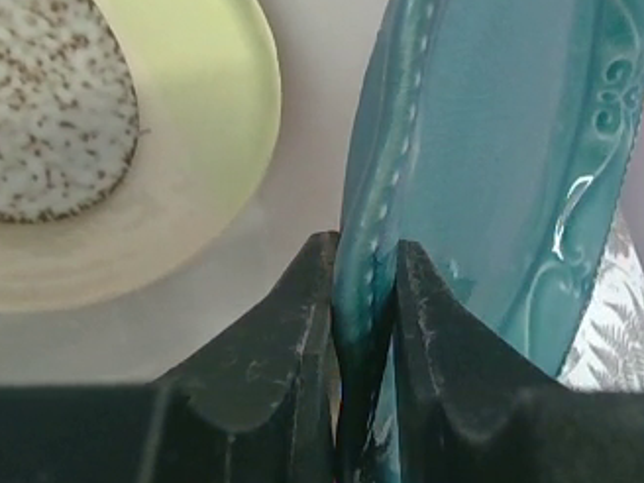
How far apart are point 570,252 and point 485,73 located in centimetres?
8.3

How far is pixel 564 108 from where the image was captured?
0.234 metres

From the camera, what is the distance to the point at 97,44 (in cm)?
31.5

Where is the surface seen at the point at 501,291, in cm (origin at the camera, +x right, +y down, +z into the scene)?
(5.2, 1.4, 22.3)

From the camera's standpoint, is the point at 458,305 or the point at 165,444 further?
the point at 458,305

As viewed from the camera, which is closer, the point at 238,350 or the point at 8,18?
the point at 238,350

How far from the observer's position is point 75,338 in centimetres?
35.2

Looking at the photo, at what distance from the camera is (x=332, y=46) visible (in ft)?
1.152

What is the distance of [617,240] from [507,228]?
20.25 inches

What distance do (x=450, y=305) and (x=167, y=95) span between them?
0.814 feet

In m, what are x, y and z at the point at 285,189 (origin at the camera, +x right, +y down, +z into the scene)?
(-0.018, -0.027, 0.398)

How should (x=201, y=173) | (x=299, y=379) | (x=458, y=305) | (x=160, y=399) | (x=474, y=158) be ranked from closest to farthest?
(x=160, y=399), (x=299, y=379), (x=458, y=305), (x=474, y=158), (x=201, y=173)

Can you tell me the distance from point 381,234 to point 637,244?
2.302 ft

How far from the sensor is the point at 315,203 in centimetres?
38.4

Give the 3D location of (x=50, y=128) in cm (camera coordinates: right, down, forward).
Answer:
(-10.3, -4.4, 29.8)

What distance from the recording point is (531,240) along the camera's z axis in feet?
0.759

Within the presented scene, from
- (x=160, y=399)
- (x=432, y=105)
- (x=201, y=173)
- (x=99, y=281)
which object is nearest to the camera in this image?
(x=160, y=399)

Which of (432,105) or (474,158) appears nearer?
(432,105)

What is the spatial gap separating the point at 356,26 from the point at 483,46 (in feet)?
0.603

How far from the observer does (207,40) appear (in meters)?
0.343

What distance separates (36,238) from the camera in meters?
0.288

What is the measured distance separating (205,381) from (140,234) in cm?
23.4

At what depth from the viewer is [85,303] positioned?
290 millimetres
